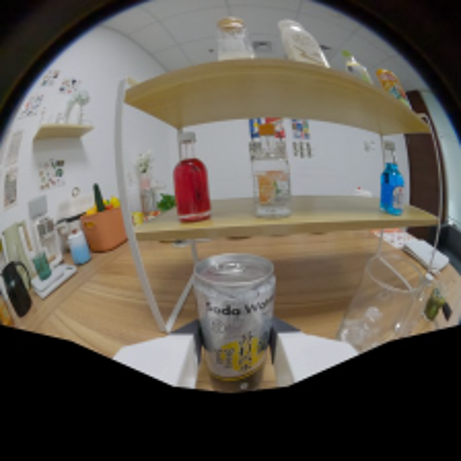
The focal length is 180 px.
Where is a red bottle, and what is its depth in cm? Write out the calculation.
Location: (192, 188)
Edges: (172, 178), (207, 173)
Span in pixels = sqrt((207 - 172)^2 + (178 - 173)^2) = 35 px
Physical span ≈ 3.7 cm
Distance from the camera = focal length * physical span / span in pixels = 180 * 3.7 / 35 = 19.0 cm
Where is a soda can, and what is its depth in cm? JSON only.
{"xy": [235, 317], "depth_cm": 9.2}
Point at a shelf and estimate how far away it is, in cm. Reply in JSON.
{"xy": [289, 215], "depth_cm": 17.9}
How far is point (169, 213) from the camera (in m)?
0.265
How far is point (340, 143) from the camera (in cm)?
164.0
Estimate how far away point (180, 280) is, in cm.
36.9
